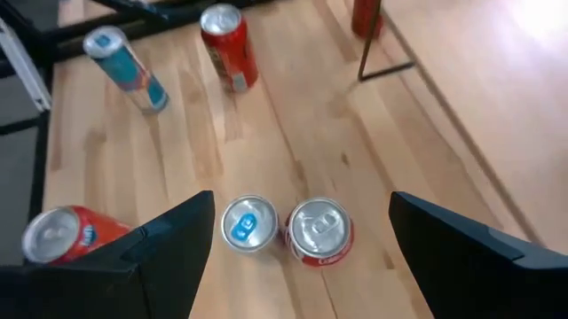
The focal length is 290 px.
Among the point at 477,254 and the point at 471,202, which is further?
the point at 471,202

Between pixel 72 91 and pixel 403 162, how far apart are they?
0.58 metres

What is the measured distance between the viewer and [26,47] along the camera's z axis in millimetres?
507

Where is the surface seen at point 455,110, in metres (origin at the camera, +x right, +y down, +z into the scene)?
(0.162, -0.044, 0.269)

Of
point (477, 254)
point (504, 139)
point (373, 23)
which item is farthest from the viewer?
point (373, 23)

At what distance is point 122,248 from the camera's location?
64 millimetres

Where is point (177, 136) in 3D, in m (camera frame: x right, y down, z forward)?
(-0.165, -0.033, 0.458)

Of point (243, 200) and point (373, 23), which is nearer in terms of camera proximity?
point (243, 200)

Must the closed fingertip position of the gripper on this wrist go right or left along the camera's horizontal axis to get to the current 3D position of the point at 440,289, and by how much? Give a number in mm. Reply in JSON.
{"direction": "right", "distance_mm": 34}

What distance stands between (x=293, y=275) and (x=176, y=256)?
31.0 cm

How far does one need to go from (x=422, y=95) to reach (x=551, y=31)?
0.17 m

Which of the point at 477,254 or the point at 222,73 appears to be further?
the point at 222,73

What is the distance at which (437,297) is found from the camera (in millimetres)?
81

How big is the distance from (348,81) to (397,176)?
0.18 metres

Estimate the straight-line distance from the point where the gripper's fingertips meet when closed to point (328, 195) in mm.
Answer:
293

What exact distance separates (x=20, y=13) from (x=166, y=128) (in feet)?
1.04

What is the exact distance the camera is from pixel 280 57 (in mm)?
508

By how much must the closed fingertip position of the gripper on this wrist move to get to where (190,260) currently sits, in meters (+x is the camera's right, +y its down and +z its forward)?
(-0.037, 0.011, -0.026)

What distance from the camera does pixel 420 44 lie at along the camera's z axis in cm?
30.6

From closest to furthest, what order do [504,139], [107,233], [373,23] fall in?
1. [504,139]
2. [107,233]
3. [373,23]

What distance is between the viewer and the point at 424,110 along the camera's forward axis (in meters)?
0.44

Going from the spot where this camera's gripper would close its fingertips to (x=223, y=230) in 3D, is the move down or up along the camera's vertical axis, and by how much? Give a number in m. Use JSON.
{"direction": "down", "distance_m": 0.046}

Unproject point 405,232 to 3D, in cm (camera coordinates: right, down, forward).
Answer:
(4.1, 2.5, 9.7)

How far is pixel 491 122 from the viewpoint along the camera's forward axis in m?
0.26

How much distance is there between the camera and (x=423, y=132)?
1.383 ft

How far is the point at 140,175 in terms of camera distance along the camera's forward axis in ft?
1.43

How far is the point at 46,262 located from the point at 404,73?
0.52m
